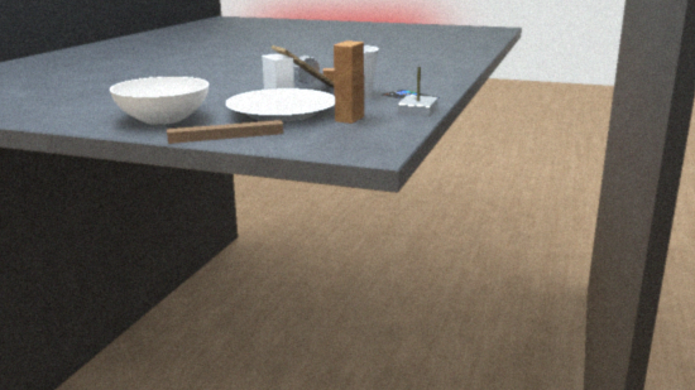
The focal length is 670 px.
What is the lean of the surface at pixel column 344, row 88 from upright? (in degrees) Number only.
0
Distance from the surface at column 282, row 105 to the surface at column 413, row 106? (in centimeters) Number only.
20.8
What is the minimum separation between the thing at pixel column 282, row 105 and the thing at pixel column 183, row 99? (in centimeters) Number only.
3.0
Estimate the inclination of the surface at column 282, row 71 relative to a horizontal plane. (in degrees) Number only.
90
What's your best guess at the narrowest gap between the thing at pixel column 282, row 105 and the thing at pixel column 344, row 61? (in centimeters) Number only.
1.2
